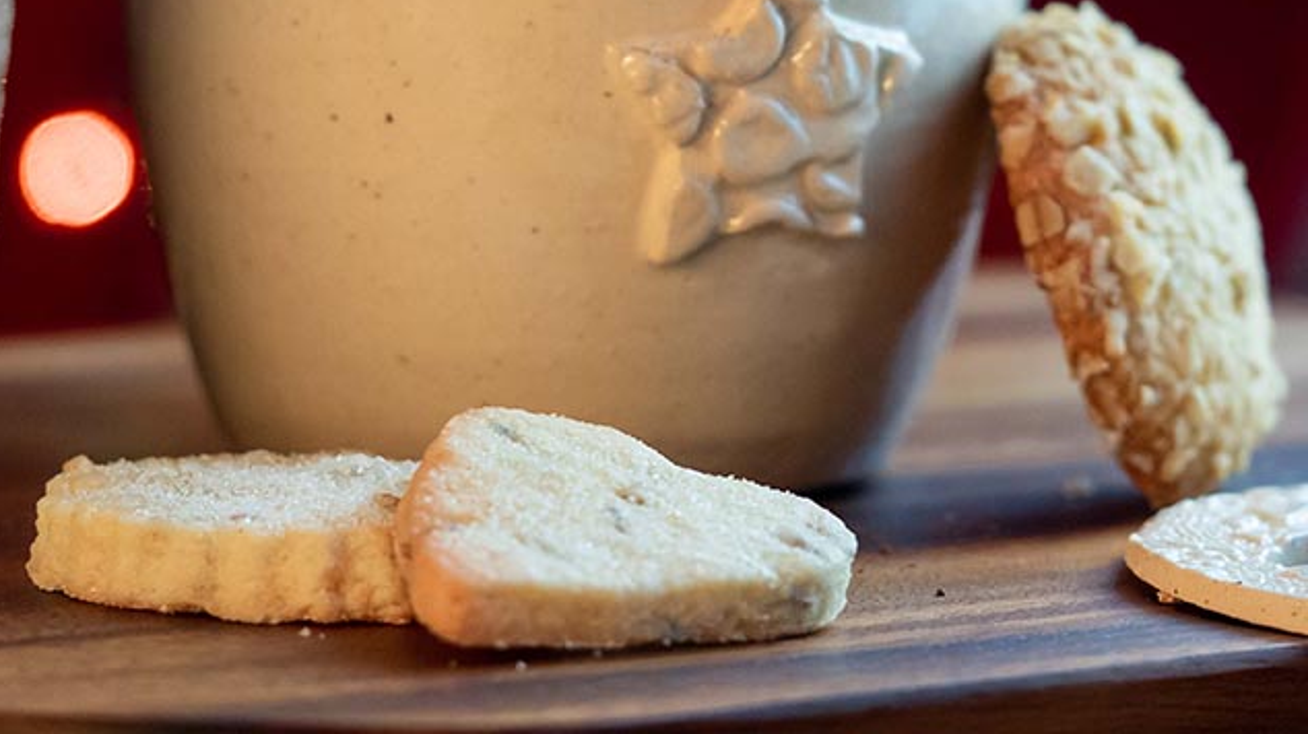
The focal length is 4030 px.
Input: From the viewpoint of this shot, is the shortbread biscuit seen at column 1137, row 246 under 9 inches away? (yes/no)
Output: no
Input: What is the true 3D distance from the cream ceramic mug seen at column 572, row 60 to the shortbread biscuit seen at column 1137, row 246?
Output: I'd say 2.3 inches.
Input: Which is further into the scene, the cream ceramic mug seen at column 572, row 60 or the spot at column 131, row 384?
Output: The spot at column 131, row 384, I'd say.
Input: 10 inches — is the spot at column 87, row 128 closer than that to the camera? (yes/no)
Output: no
